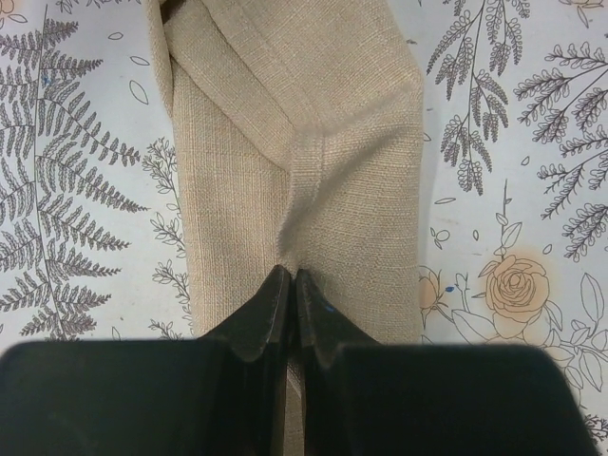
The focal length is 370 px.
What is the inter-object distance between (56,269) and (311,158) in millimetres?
128

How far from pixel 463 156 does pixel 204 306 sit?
0.121m

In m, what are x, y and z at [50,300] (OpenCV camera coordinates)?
(-0.113, 0.032, 0.169)

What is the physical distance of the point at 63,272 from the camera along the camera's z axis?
16.8 cm

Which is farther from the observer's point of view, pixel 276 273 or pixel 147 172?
pixel 147 172

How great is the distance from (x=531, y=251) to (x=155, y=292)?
0.531 feet

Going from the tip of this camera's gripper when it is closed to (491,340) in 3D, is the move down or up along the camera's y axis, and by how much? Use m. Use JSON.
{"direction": "down", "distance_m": 0.028}

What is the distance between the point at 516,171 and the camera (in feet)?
0.497

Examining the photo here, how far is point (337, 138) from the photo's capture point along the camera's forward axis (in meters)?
0.130

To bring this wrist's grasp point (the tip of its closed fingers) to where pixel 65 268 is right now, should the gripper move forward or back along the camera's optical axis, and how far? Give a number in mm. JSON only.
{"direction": "forward", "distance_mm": 18}

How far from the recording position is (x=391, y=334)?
149 millimetres

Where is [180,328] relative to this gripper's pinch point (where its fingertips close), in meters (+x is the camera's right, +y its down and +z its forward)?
(-0.050, 0.025, 0.016)

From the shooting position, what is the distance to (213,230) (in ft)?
0.468

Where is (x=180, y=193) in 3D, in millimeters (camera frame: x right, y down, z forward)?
(-45, -15, 143)

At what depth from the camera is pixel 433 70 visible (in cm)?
15.2

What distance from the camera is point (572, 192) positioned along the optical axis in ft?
0.494

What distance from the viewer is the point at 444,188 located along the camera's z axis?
154 mm

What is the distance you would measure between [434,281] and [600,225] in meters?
0.071

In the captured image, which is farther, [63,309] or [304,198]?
[63,309]

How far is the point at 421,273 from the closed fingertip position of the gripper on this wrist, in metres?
0.054

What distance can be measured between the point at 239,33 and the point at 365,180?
7.1 centimetres

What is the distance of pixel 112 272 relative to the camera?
0.166 m

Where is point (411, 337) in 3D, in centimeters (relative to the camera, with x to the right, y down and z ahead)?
(4.7, 4.3, 15.1)

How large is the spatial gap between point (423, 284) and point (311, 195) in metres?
0.065

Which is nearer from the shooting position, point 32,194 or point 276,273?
point 276,273
